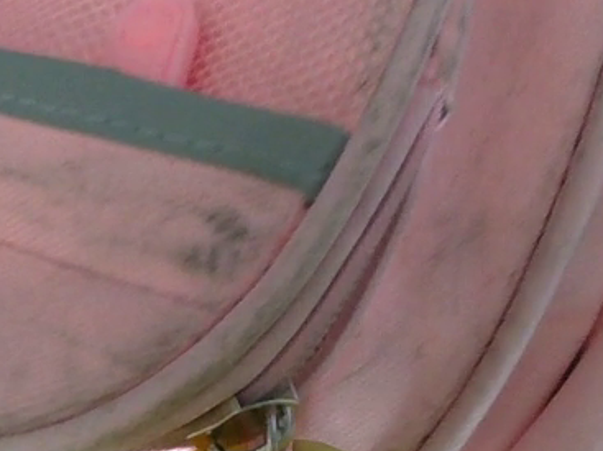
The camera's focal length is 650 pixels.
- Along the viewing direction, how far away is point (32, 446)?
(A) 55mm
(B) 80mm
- B
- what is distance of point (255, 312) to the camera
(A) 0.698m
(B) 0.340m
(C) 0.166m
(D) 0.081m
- D
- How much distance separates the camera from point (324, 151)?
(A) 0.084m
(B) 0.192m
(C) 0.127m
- A
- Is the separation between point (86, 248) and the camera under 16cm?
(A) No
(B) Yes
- B
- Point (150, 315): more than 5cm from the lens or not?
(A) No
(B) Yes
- B
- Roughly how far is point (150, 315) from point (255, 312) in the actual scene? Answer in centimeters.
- 1.5cm
